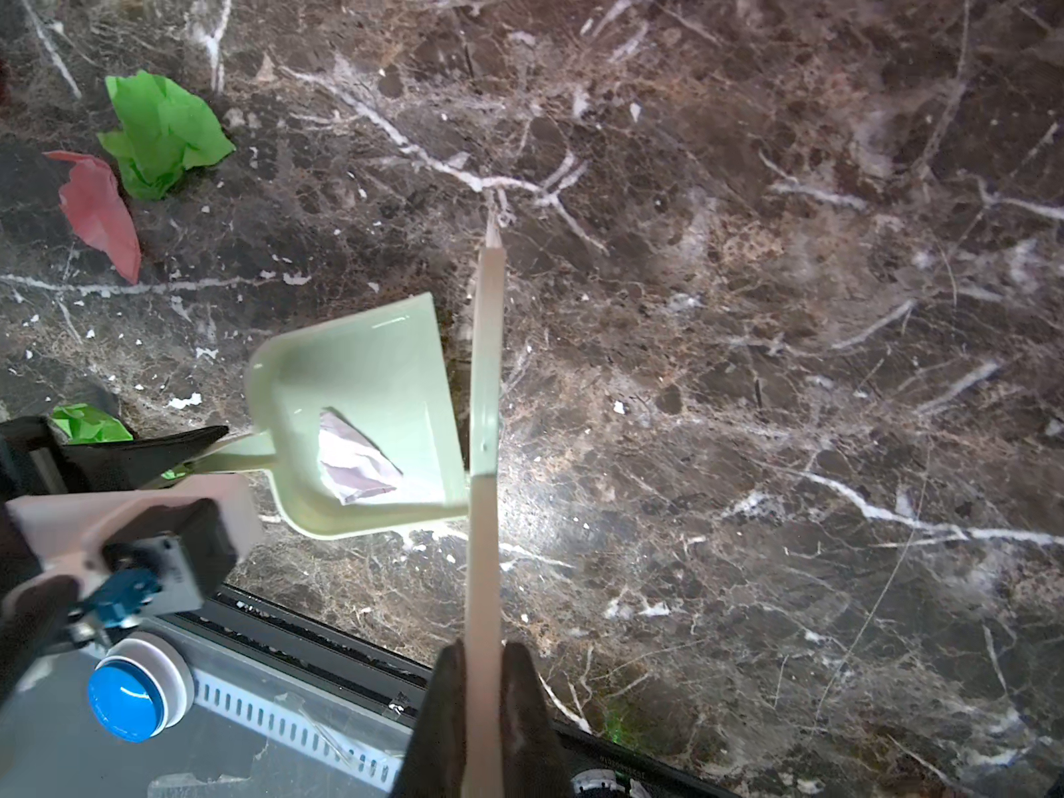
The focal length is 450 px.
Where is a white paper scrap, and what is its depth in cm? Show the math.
Pixel: (356, 472)
Endpoints: (325, 485), (368, 441)
Size in pixels = sqrt((368 - 325)^2 + (485 - 441)^2) = 62 px
Physical size: about 4.2 cm
Depth = focal length * physical size / size in pixels = 450 * 4.2 / 62 = 30.5 cm
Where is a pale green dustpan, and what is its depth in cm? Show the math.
Pixel: (360, 364)
Endpoints: (212, 449), (451, 405)
Size in pixels = sqrt((451 - 212)^2 + (449 - 405)^2) = 243 px
Physical size: about 14.5 cm
Depth = focal length * physical size / size in pixels = 450 * 14.5 / 243 = 26.9 cm
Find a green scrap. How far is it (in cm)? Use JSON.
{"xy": [169, 139], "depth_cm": 29.7}
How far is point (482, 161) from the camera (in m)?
0.271
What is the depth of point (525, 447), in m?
0.303
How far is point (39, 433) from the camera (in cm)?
19.2
